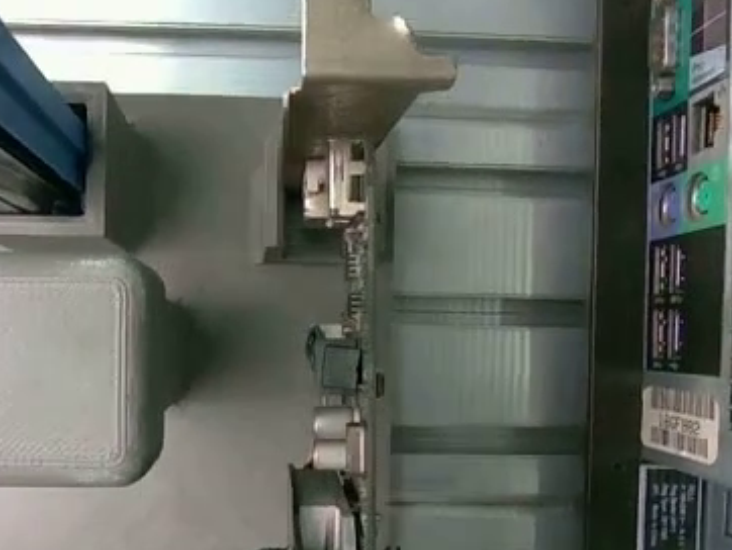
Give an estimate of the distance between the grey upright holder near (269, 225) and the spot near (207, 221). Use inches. 1.6 inches
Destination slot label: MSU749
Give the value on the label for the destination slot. MSU749
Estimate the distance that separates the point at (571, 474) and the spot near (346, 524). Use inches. 4.8 inches
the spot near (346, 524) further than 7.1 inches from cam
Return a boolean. False
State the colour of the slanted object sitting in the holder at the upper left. The slanted object at the upper left is blue.
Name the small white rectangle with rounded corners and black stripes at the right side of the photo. barcode sticker
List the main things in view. circuit card with metal bracket, grey holders, blue object, computer ports, barcode label, ridged metal panel
